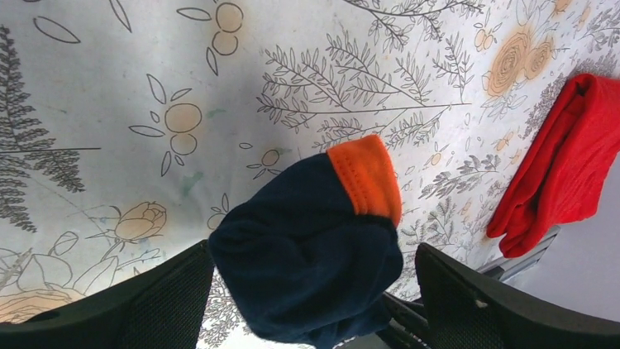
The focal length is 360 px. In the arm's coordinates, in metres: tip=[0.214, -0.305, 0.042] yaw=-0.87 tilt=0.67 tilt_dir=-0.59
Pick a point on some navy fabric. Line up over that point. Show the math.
Navy fabric: pixel (307, 256)
Where the gripper would land: (315, 247)
Gap right in the image: about -0.017 m
Gap up in the image: about 0.023 m (measured in the arm's xy plane; from this camera angle, the point appears below the landing spot)
Image right, in the arm's axes = (cos(yaw), sin(yaw)) = (cos(-0.87), sin(-0.87)) = (0.645, -0.764)
Image up, in the arm's axes = (-sin(yaw), cos(yaw)) = (0.764, 0.645)
Move = gap right * image right + gap up * image up = -0.017 * (0.645, -0.764) + 0.023 * (0.764, 0.645) = (0.007, 0.028) m
Goal = tip + move = (0.214, -0.305) + (0.007, 0.028) = (0.221, -0.277) m
Length of the move = sqrt(0.007^2 + 0.028^2) = 0.029 m
Already lined up (within 0.02 m)? 0.029 >= 0.02, so no
